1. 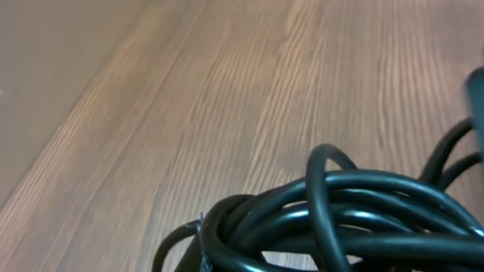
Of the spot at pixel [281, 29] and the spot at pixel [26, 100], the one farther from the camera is the spot at pixel [281, 29].
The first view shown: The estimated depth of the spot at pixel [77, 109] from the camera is 55 cm.
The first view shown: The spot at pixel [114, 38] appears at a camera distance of 64 cm.
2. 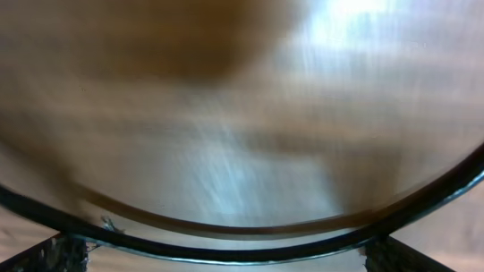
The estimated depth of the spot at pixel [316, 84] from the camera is 7 cm.
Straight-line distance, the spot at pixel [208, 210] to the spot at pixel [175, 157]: 2 cm.
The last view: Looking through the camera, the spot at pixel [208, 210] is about 9 cm away.
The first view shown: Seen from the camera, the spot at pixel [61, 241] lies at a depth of 39 cm.
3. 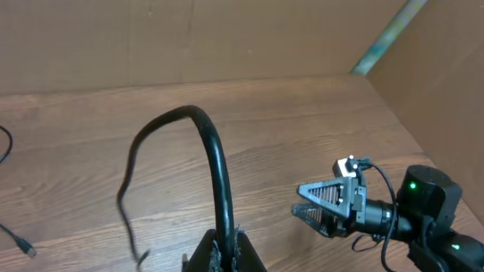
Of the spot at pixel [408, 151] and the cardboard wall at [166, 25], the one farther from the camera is the spot at pixel [408, 151].
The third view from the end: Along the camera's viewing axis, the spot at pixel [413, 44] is 48 cm out.
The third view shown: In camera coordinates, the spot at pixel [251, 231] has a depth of 65 cm.
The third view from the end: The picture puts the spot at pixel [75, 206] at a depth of 42 cm.
